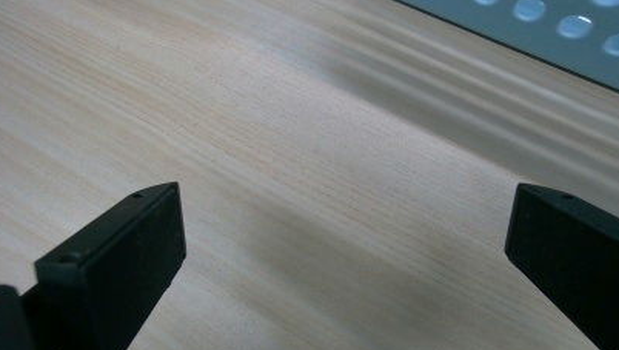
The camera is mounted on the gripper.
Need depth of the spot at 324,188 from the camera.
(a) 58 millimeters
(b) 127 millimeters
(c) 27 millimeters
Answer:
(b)
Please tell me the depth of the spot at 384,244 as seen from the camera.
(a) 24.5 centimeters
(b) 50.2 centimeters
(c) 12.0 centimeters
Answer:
(c)
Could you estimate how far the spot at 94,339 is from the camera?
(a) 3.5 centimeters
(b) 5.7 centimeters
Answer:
(b)
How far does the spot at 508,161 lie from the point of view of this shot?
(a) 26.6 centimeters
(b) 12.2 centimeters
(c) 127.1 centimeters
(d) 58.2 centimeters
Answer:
(b)
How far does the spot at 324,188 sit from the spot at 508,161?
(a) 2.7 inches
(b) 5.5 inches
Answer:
(a)
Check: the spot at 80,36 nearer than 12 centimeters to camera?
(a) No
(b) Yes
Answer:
(a)
